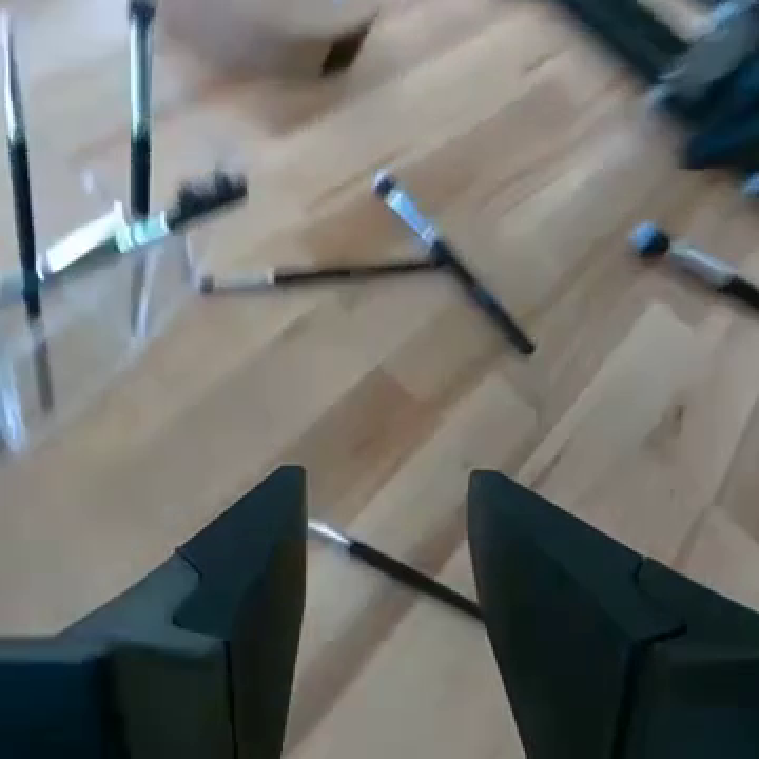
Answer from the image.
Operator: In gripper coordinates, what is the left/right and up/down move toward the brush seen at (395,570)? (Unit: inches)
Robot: right 0.6in; down 4.9in
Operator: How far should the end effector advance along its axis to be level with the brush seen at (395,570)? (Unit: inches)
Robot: roughly 6.4in
